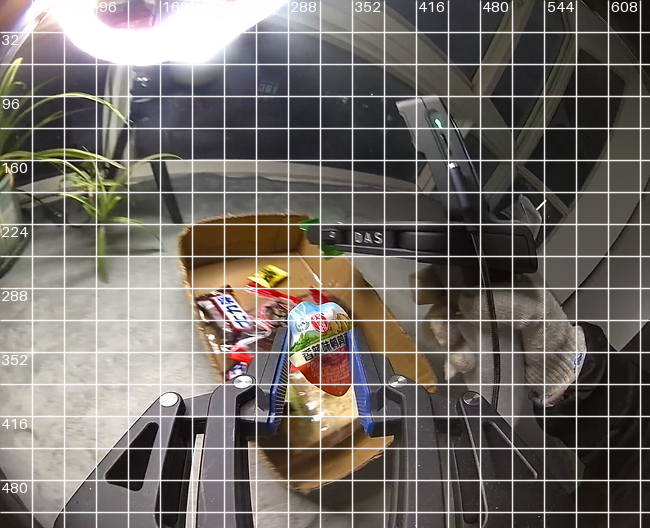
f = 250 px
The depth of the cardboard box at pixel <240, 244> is 11.5 in.
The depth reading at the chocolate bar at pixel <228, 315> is 8.2 in.
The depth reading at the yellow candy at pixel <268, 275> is 11.3 in.
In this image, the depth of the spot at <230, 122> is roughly 15.3 in.
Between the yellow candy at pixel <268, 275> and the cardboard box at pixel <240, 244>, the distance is 2.1 in.
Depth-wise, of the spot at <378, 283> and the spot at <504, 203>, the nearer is the spot at <378, 283>.
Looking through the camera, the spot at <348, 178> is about 24.5 in away.
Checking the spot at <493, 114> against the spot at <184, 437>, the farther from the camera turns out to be the spot at <493, 114>.
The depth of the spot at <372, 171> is 26.9 in.
